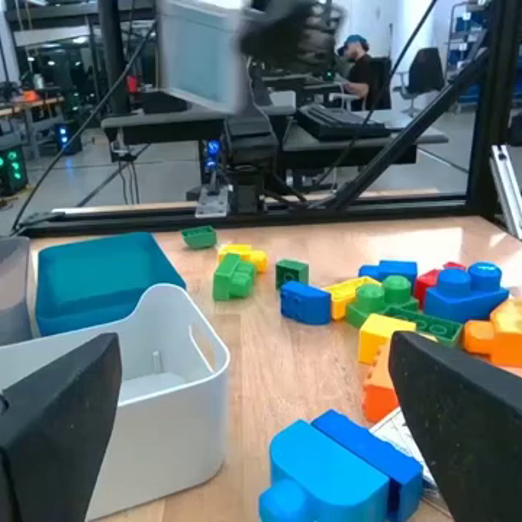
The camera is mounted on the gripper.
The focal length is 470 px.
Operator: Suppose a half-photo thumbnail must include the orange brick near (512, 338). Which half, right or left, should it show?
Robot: Right
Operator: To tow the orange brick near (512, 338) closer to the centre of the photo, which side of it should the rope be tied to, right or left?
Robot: Left
